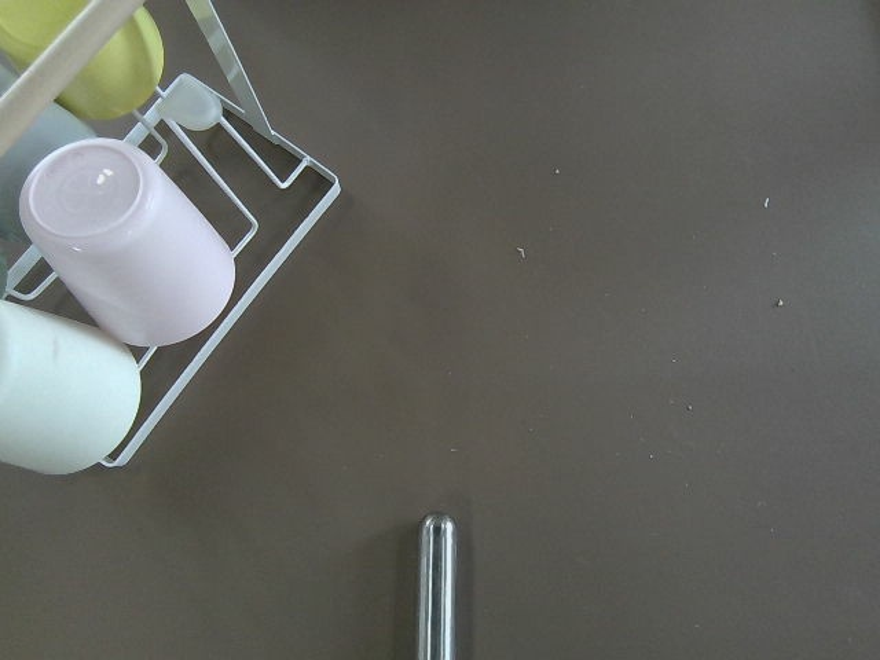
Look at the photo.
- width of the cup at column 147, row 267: 6.4 cm.
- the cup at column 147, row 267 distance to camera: 27.4 cm.
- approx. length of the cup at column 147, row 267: 9.9 cm.
